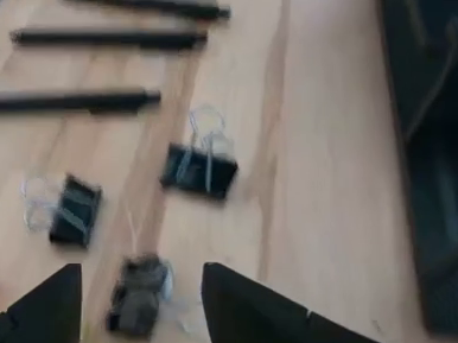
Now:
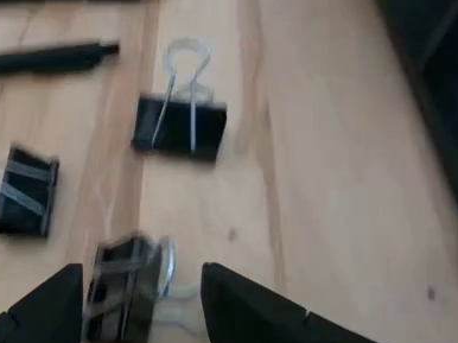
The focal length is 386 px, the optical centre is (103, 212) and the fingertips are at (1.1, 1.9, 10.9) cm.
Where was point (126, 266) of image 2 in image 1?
[141, 277]
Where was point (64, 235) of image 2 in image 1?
[100, 248]
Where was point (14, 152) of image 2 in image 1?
[68, 181]
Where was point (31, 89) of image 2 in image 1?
[87, 125]
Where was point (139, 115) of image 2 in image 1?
[168, 159]
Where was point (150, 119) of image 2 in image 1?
[176, 163]
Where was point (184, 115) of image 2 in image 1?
[203, 163]
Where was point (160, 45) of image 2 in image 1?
[195, 97]
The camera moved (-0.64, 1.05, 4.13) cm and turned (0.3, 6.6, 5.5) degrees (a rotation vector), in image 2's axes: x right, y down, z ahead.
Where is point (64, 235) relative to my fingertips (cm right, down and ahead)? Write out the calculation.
Match in image 1: (100, 248)
Lens distortion: small
Corrected for the turn = (100, 248) rotated by (-0.3, -6.6, -5.5) degrees = (59, 253)
Shift in y = 253 - 235 = 18 px
Pixels from centre = 253 - 212 = 41 px
Depth = (focal length * move down - pixels from centre * move ahead) / shift = (386 * 1.05 - 41 * 4.13) / 18 = (405.3 - 169.33) / 18 = 235.97 / 18 = 13.1 cm
Right of the camera = (x - centre x) * depth / focal length = (64 - 103) * 13.1 / 386 = -1.3 cm
Down from the camera = (y - centre y) * depth / focal length = (235 - 212) * 13.1 / 386 = 0.8 cm
From the fingertips = (right, down, depth) - fingertips = (-1.3, 0.8, 13.1) - (1.1, 1.9, 10.9) = (-2.4, -1.1, 2.2) cm
Between the fingers? no
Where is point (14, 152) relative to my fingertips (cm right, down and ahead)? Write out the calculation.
Match in image 1: (68, 181)
Lens distortion: small
Corrected for the turn = (68, 181) rotated by (-0.3, -6.6, -5.5) degrees = (20, 188)
Shift in y = 188 - 152 = 36 px
Pixels from centre = 188 - 212 = -24 px
Depth = (focal length * move down - pixels from centre * move ahead) / shift = (386 * 1.05 - (-24) * 4.13) / 36 = (405.3 - (-99.12)) / 36 = 504.42 / 36 = 14.0 cm
Right of the camera = (x - centre x) * depth / focal length = (14 - 103) * 14.0 / 386 = -3.2 cm
Down from the camera = (y - centre y) * depth / focal length = (152 - 212) * 14.0 / 386 = -2.2 cm
From the fingertips = (right, down, depth) - fingertips = (-3.2, -2.2, 14.0) - (1.1, 1.9, 10.9) = (-4.3, -4.1, 3.1) cm
Between the fingers? no
